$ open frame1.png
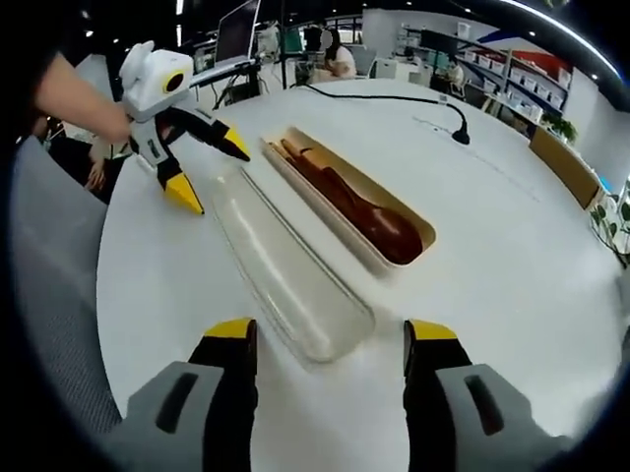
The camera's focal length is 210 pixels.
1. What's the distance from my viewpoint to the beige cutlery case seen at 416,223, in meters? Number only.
0.147
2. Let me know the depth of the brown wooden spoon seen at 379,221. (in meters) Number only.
0.154
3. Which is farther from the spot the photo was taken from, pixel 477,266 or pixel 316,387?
pixel 477,266
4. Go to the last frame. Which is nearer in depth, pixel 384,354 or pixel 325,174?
pixel 384,354
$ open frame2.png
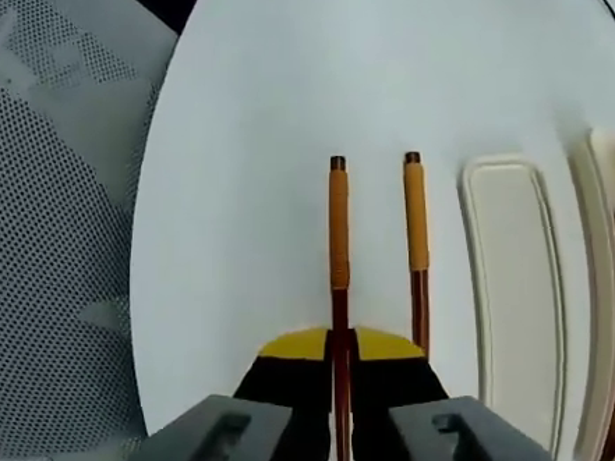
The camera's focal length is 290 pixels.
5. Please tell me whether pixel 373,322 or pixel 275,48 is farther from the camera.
pixel 275,48
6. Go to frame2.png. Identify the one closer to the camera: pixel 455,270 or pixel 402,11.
pixel 455,270
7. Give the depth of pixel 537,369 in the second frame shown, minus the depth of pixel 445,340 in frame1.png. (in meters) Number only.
0.033
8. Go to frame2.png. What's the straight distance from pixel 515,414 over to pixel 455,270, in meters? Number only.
0.093
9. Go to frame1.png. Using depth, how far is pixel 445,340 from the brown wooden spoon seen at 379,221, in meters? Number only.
0.098
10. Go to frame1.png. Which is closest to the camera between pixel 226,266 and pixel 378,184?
pixel 226,266
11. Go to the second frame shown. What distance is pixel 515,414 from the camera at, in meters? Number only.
0.105
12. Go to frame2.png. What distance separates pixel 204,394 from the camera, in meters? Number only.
0.132
